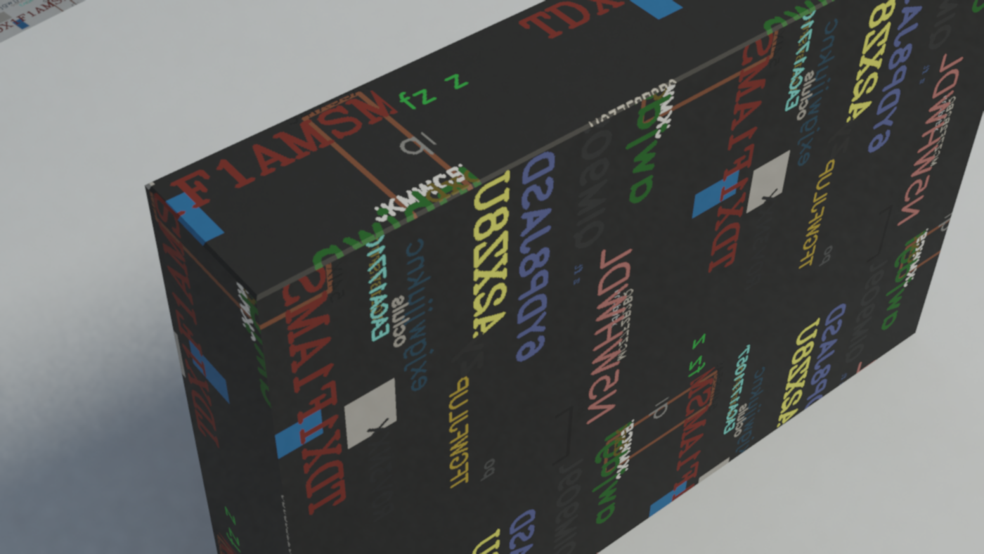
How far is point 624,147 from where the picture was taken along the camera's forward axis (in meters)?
0.385

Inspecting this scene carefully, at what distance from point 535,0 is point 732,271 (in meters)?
0.326

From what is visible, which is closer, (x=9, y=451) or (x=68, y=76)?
(x=9, y=451)

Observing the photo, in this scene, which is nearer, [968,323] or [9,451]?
[9,451]

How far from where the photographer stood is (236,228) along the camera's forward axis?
0.342m

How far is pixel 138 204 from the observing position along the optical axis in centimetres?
64.3

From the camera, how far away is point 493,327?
0.394 meters

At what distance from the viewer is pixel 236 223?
1.126ft

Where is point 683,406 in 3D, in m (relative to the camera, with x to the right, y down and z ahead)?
(0.063, 0.043, 0.495)

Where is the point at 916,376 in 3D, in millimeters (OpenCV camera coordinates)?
(163, 38, 578)

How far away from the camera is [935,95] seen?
1.589ft

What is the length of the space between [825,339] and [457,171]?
227 millimetres

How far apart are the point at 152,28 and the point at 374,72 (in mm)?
114

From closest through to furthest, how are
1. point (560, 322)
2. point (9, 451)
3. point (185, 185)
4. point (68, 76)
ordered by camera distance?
point (185, 185) < point (560, 322) < point (9, 451) < point (68, 76)

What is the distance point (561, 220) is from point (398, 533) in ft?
0.341

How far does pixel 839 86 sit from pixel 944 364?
184mm

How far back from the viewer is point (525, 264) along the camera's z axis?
0.387 m

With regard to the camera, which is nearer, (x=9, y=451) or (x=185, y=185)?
(x=185, y=185)

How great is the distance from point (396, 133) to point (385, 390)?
65mm

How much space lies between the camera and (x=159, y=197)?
13.76 inches

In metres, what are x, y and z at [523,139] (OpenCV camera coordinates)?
(0.008, -0.033, 0.366)

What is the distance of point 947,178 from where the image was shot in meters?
0.529

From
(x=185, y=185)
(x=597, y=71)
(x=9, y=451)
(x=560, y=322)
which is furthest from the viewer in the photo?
(x=9, y=451)
